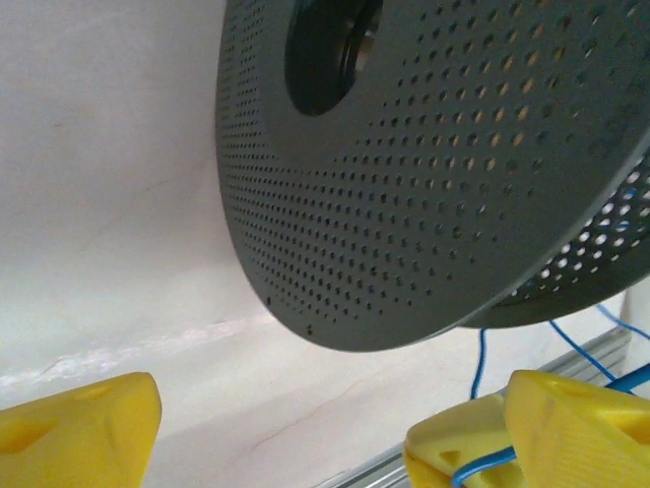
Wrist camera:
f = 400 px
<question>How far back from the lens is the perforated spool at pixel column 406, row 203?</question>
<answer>0.093 meters</answer>
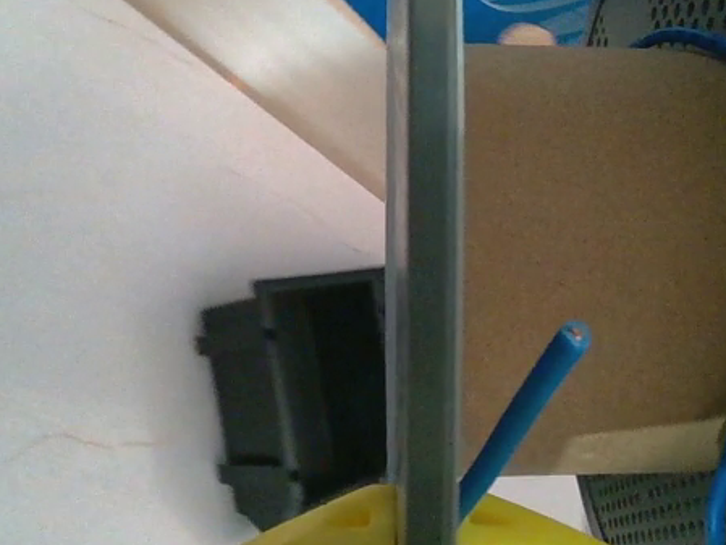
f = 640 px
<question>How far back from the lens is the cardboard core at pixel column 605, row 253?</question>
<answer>0.089 meters</answer>
